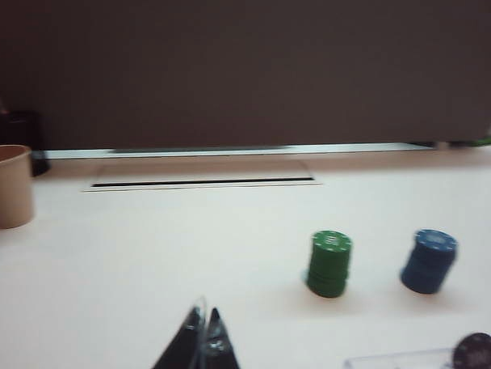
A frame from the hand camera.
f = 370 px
1. Tell me the sideways distance I'd have to cover to line up with the paper cup.
27.2 centimetres to the left.
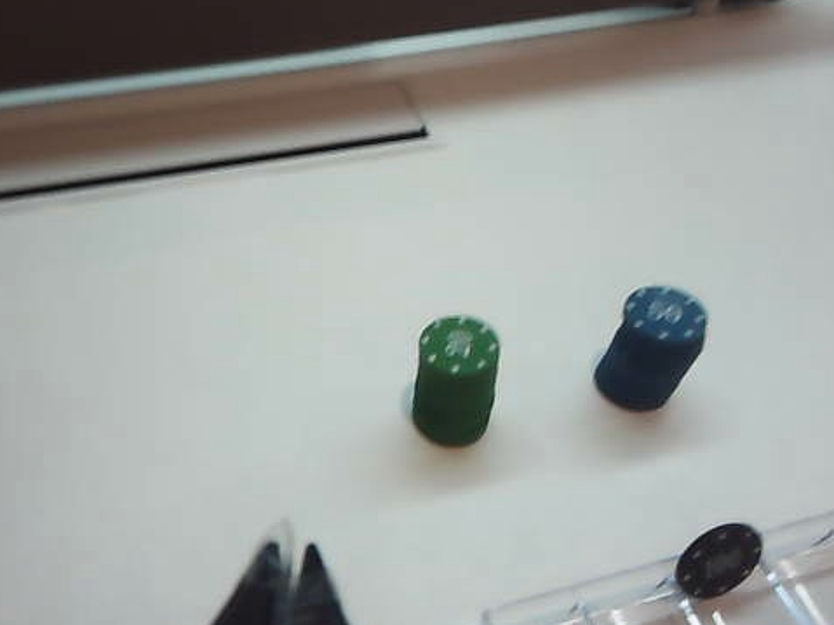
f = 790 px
2. Tell me the sideways distance I'd have to cover to line up with the black round chip.
15.1 centimetres to the right.
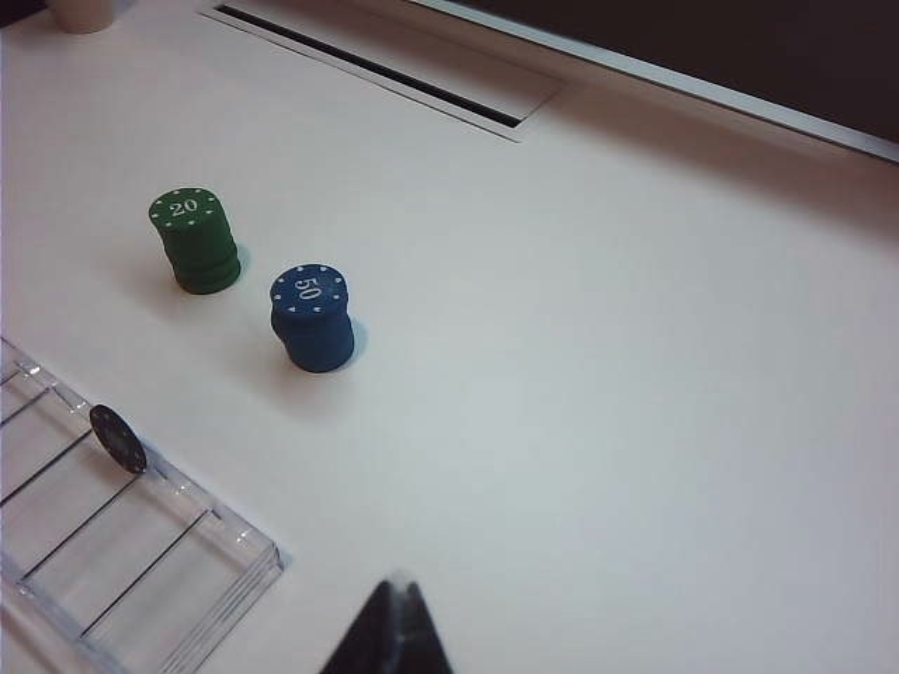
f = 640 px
3. Tell me the sideways distance I'd have to cover to line up with the black round chip at 117,435.
15.7 centimetres to the left.
